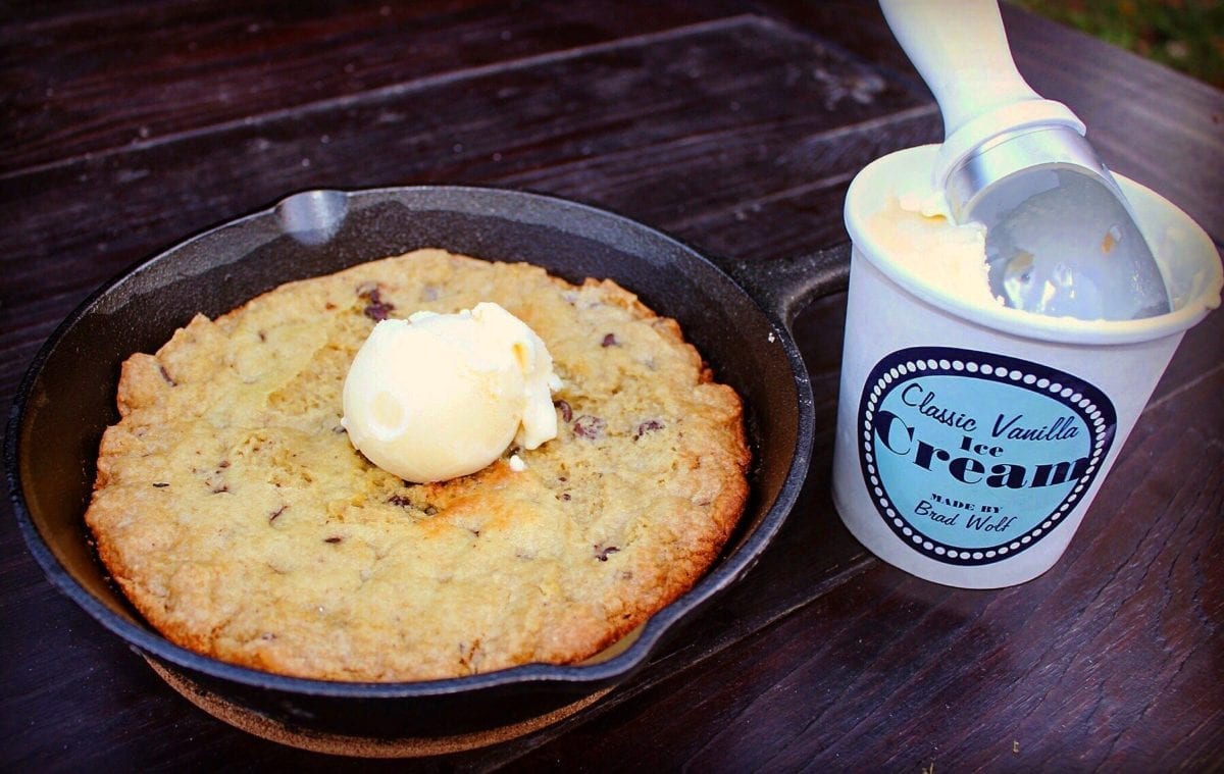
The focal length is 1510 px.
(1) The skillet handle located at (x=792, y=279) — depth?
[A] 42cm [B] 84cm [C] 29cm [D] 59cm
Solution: [A] 42cm
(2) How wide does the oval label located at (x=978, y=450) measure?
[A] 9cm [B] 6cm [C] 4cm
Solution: [B] 6cm
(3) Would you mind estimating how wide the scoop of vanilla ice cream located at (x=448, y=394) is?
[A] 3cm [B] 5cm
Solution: [B] 5cm
